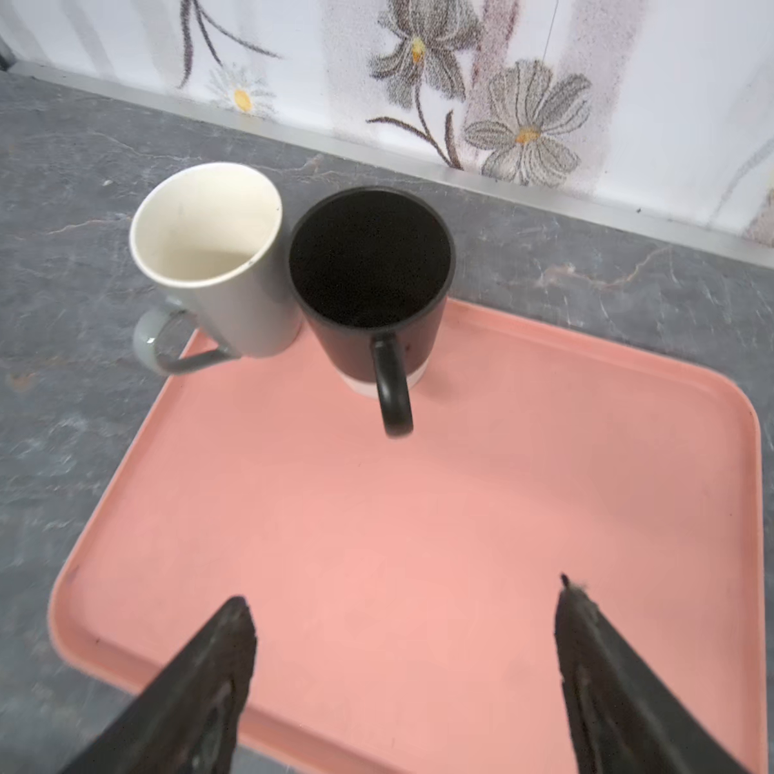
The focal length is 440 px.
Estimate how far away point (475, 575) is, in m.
0.255
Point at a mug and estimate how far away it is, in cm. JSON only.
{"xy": [207, 221], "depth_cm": 26.2}
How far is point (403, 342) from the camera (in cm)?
22.1
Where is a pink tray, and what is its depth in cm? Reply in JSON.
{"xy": [576, 460], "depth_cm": 28.1}
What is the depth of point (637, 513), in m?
0.268
